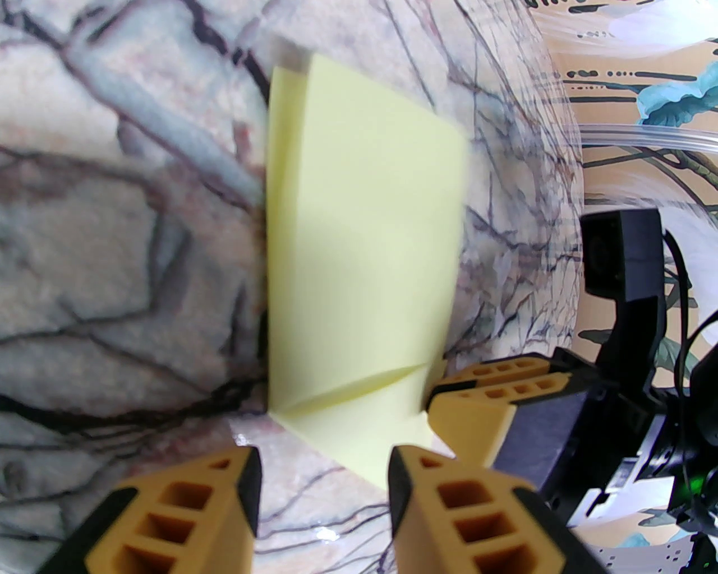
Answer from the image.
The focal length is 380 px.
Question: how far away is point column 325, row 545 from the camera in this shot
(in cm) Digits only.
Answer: 12.5

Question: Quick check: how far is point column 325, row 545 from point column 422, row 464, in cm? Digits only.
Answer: 8.7

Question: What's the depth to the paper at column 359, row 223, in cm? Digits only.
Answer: 11.6

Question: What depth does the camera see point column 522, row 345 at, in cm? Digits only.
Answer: 28.1

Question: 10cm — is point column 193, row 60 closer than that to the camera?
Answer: Yes

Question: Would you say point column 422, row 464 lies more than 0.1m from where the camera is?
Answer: No

